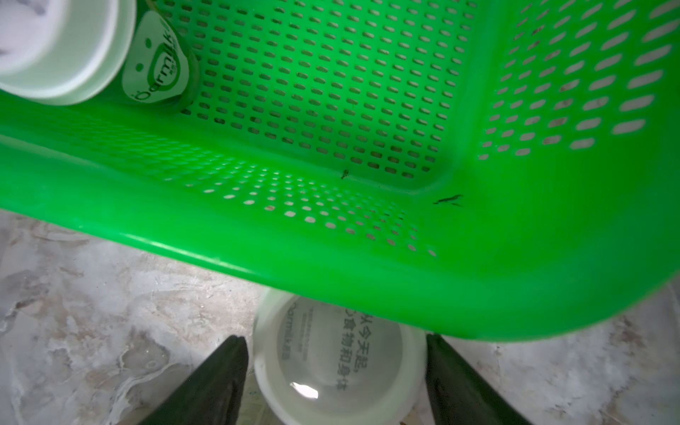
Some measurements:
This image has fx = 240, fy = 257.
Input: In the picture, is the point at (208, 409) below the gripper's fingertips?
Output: yes
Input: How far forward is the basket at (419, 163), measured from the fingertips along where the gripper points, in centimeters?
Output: approx. 9.0 cm
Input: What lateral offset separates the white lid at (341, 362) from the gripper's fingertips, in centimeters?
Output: right: 0.2 cm
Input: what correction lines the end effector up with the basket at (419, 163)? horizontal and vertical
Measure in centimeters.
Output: right: 5.4 cm, then up: 4.5 cm
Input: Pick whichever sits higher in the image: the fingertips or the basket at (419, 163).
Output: the basket at (419, 163)
